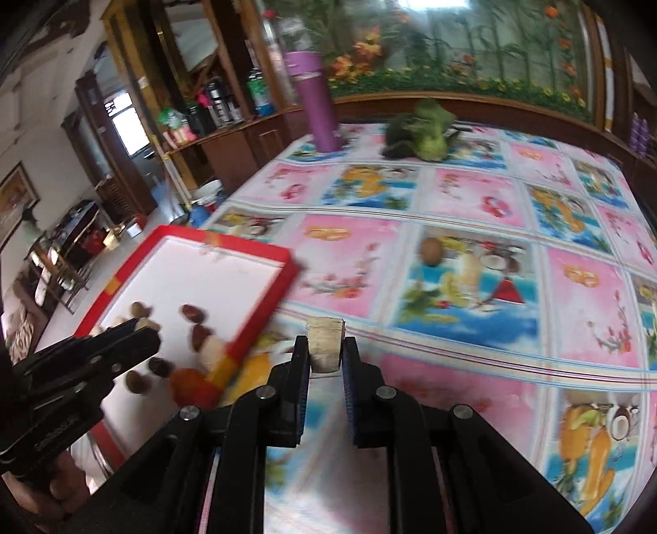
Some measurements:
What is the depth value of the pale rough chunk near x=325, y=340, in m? 0.112m
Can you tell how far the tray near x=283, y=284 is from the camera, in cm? 22.7cm
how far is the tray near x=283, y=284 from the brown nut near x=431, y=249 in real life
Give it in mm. 135mm
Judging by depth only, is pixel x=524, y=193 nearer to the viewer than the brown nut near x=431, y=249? no
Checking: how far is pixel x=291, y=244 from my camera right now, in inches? 11.3in
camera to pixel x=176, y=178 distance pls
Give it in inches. 67.5in
